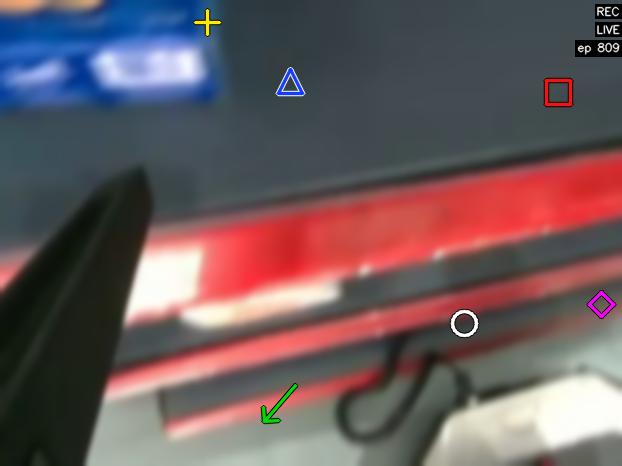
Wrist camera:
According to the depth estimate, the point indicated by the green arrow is 120.8 centimetres from the camera.
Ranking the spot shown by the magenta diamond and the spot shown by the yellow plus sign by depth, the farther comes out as the spot shown by the magenta diamond.
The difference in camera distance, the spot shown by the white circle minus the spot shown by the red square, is 86.3 centimetres.
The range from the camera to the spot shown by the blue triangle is 30.0 centimetres.
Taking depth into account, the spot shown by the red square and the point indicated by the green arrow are 101.7 centimetres apart.
